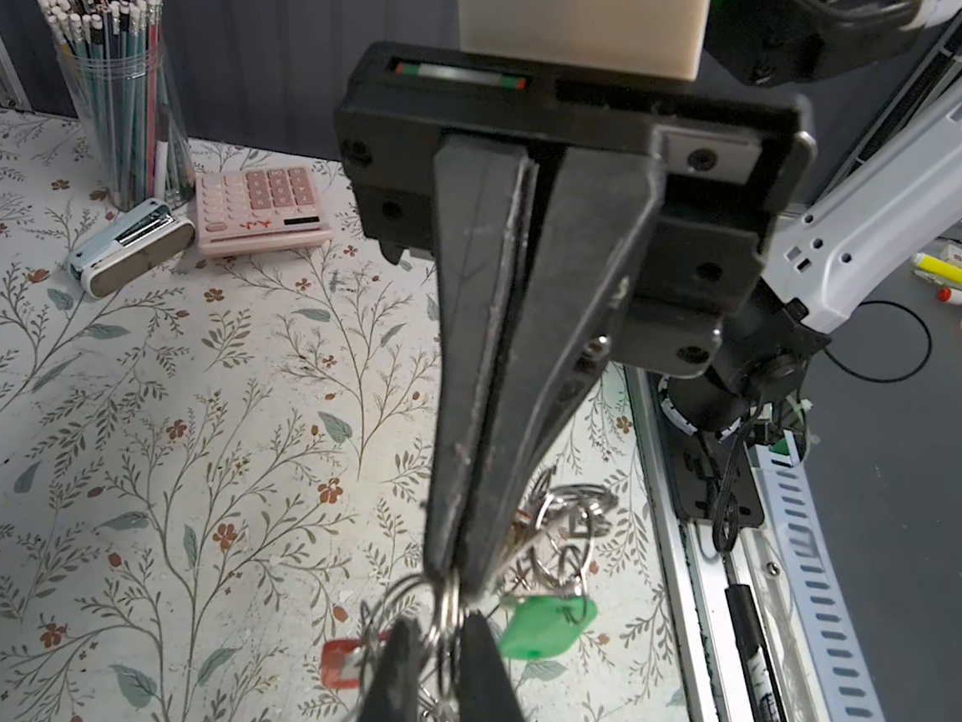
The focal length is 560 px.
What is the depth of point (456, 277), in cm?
10.7
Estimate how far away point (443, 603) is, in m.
0.10
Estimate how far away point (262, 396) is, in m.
0.46
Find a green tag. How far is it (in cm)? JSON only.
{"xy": [549, 621], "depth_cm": 38.4}
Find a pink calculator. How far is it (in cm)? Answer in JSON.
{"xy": [260, 210], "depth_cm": 54.9}
